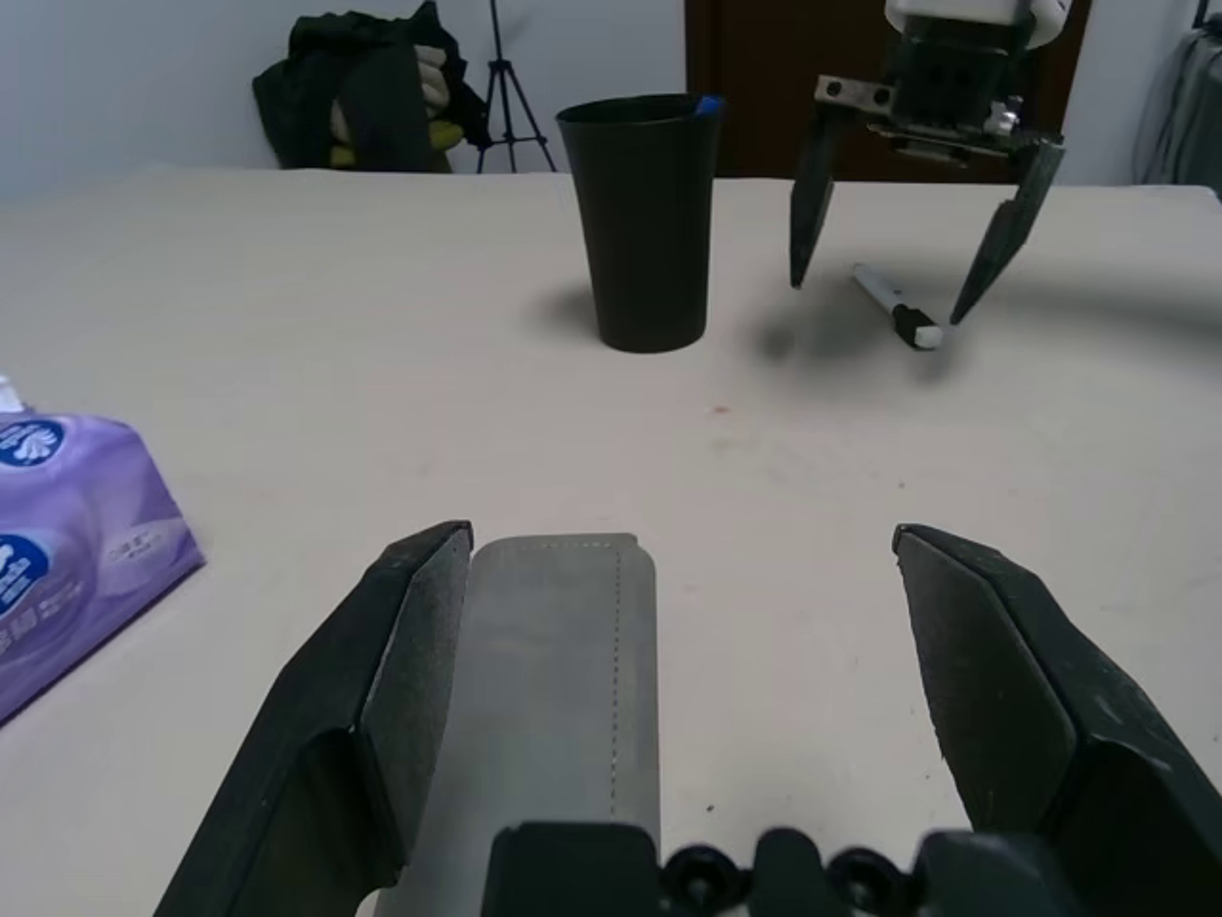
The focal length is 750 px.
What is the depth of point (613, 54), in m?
2.14
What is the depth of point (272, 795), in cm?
6.7
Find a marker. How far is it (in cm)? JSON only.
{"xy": [919, 329], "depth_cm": 36.7}
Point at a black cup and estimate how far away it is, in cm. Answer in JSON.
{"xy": [642, 153], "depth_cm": 32.8}
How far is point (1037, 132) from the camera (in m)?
0.30
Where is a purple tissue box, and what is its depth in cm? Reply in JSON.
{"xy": [96, 535], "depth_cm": 23.4}
